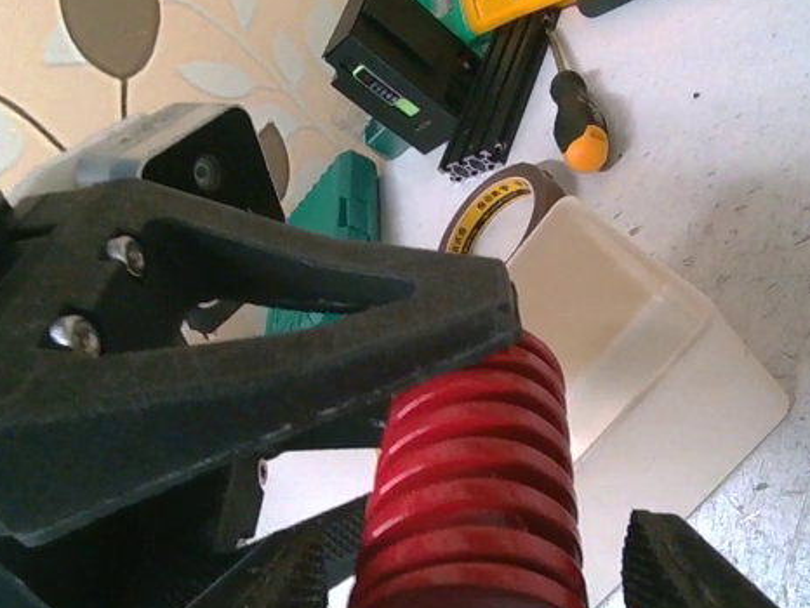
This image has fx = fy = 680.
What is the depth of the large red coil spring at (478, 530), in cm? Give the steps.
True size ≈ 2.7 cm
Edges: (363, 544), (575, 520)
Size in the image = √((575 − 363)² + (544 − 520)²) = 213 px
Distance from the camera = focal length × true size / size in the image = 680 × 2.7 / 213 = 8.6 cm
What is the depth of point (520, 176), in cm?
43.0
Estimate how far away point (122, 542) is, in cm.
11.8
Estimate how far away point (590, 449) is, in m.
0.215
